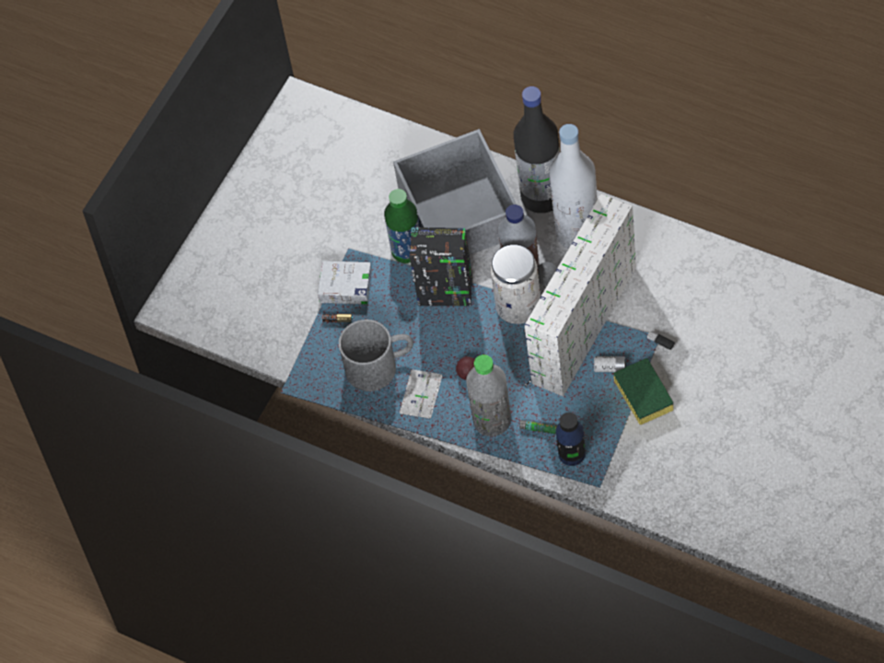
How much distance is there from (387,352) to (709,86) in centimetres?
147.4

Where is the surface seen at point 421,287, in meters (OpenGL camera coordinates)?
(-0.035, 0.074, -4.966)

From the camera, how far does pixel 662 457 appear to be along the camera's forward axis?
482.9cm

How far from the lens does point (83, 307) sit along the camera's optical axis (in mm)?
5941

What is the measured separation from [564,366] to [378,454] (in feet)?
3.099

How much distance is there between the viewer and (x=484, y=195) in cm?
512.2

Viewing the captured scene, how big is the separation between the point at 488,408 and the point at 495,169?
0.483 metres

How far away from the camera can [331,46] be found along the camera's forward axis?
622.4cm

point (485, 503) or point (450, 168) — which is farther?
point (485, 503)

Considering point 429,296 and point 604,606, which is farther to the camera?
point 429,296

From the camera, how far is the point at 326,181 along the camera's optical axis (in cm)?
517.0

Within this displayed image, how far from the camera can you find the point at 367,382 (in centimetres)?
491.5

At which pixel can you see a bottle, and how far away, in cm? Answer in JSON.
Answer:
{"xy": [570, 439], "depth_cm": 476.2}

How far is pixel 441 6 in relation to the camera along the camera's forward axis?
246.13 inches

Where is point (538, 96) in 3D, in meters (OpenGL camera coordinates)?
(0.159, 0.388, -4.855)

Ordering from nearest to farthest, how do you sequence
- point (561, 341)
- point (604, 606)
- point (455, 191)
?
point (604, 606)
point (561, 341)
point (455, 191)

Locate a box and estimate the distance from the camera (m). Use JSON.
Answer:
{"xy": [581, 295], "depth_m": 4.776}

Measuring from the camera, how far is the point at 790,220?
19.349 feet

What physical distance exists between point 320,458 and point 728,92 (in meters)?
1.950
